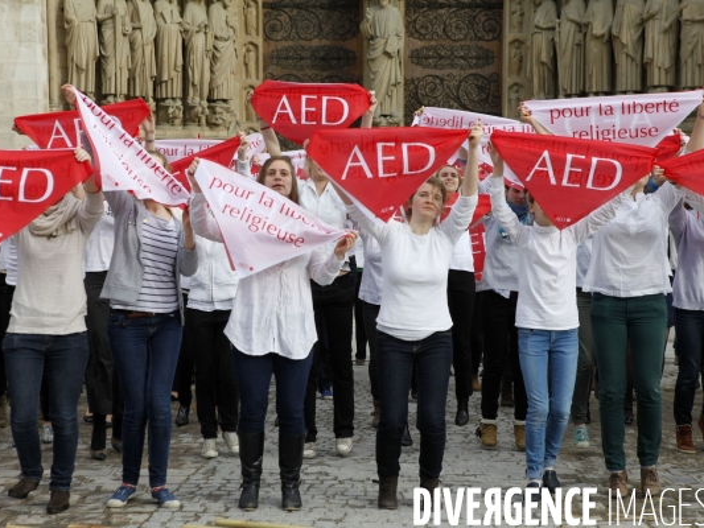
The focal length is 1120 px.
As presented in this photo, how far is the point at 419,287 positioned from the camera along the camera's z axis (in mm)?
6255

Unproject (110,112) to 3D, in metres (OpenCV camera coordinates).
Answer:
(-1.70, -1.06, 7.91)

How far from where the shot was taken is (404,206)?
264 inches

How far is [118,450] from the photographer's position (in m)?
7.74

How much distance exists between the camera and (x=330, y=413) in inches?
363

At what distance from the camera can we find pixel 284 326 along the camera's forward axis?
20.2 ft

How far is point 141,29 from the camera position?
47.7 ft

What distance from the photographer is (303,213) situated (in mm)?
6299

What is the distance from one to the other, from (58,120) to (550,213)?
3765mm

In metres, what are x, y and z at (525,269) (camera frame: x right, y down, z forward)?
(1.04, 0.04, 6.75)

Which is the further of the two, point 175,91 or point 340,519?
point 175,91

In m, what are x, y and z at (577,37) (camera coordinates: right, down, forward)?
(3.04, -3.05, 15.08)

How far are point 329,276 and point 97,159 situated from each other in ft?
4.78

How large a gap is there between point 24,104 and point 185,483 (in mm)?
8415

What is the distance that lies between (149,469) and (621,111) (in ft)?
12.8

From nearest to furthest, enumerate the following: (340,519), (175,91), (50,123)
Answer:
1. (340,519)
2. (50,123)
3. (175,91)

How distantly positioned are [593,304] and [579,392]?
153 cm

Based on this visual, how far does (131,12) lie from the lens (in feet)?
47.9

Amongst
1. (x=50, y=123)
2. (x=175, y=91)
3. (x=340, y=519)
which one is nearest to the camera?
(x=340, y=519)

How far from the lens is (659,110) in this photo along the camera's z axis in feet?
24.9

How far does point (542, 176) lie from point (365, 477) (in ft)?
7.07

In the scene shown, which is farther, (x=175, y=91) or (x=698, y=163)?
(x=175, y=91)
